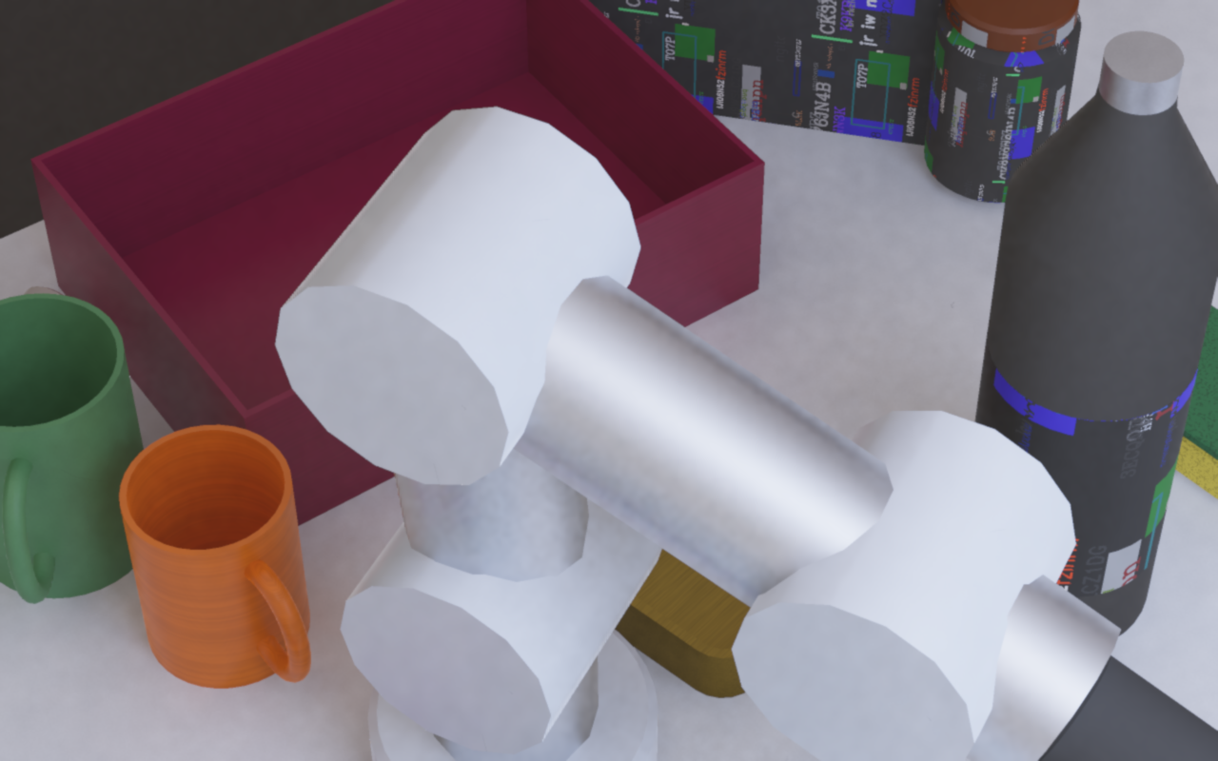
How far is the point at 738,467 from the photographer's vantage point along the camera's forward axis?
976 millimetres

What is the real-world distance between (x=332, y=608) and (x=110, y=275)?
194 mm

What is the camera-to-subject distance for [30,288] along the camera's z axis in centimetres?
135.8

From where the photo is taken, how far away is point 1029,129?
1391 millimetres

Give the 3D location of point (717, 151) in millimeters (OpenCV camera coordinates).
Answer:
(54, -112, 1356)

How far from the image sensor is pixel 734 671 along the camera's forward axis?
120.5 centimetres

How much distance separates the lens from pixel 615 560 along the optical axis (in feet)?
3.579

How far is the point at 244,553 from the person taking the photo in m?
1.163

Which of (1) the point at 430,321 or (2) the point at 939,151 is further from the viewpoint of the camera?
(2) the point at 939,151

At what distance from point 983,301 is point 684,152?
0.550ft

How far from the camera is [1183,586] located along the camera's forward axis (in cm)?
126.1

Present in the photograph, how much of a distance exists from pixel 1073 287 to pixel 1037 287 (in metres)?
0.018

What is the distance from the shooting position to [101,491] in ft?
4.008

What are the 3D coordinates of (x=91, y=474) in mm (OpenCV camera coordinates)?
(-227, 41, 1210)

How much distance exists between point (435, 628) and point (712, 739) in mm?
191

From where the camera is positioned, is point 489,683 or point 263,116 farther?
point 263,116

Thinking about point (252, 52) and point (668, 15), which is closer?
point (668, 15)
